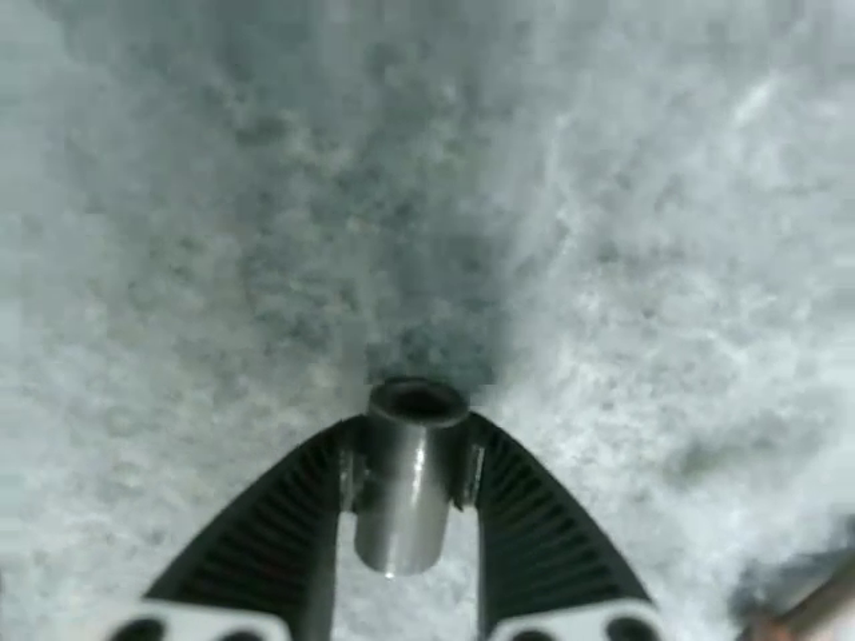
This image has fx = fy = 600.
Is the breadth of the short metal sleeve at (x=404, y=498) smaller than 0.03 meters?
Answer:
yes
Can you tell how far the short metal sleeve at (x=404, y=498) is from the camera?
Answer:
11.1 centimeters
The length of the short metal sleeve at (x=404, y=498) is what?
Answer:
3.8 centimeters
